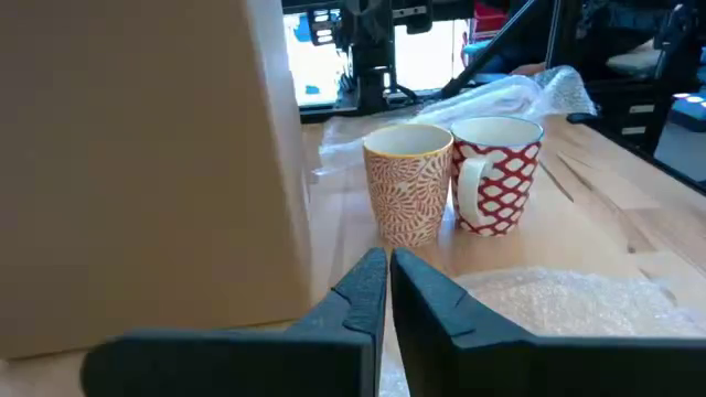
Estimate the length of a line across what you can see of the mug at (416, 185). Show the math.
Actual size ≈ 7.3 cm
Edge pixels: (368, 185), (447, 185)
Size in the image = 447 - 368 = 79 px
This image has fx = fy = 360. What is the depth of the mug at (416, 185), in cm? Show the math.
Distance from the camera = focal length * actual size / size in the image = 360 * 7.3 / 79 = 33.3 cm
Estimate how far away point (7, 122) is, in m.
0.19
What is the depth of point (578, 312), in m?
0.27
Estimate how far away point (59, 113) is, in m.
0.19
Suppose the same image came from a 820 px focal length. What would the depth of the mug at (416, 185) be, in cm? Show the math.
Distance from the camera = focal length * actual size / size in the image = 820 * 7.3 / 79 = 75.8 cm
